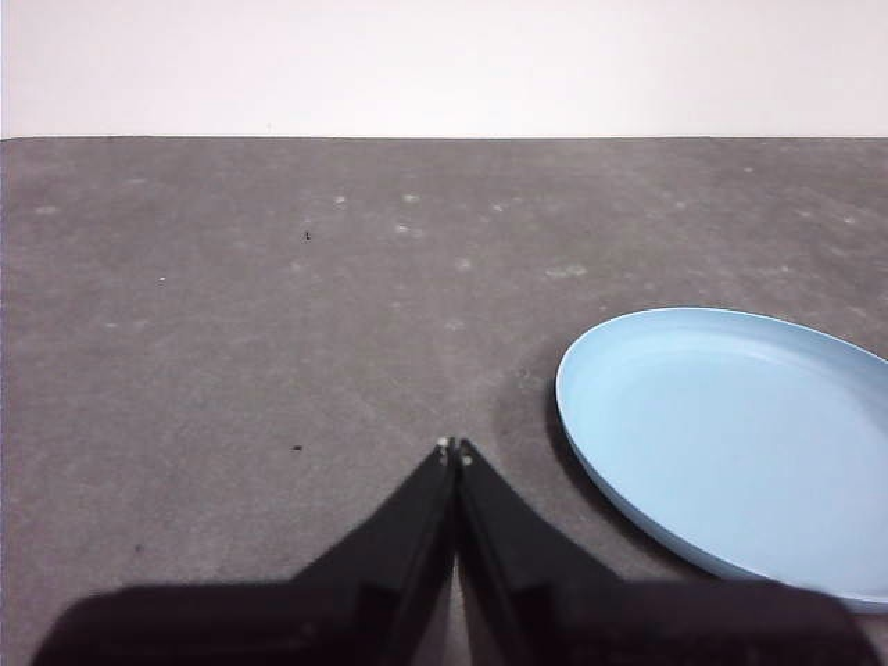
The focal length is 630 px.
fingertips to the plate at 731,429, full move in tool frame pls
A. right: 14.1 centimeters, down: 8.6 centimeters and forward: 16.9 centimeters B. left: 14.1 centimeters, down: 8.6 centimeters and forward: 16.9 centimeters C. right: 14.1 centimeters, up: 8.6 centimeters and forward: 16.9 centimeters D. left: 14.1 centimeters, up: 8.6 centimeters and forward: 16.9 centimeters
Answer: A
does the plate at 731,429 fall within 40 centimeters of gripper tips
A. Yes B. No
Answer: A
